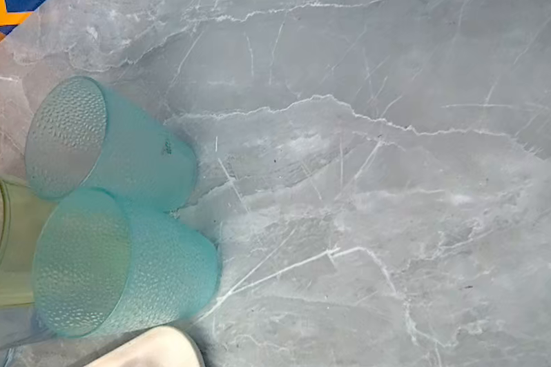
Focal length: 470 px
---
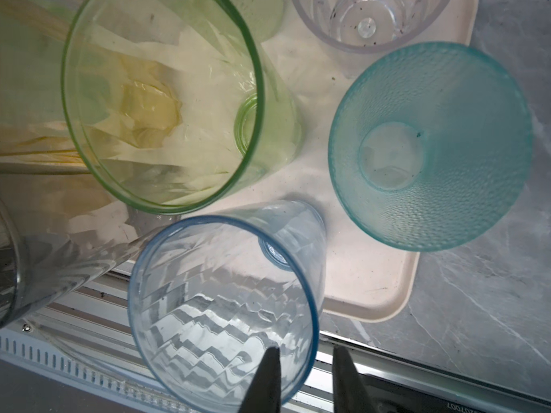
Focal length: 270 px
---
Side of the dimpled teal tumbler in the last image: right.
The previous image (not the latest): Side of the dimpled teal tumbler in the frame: left.
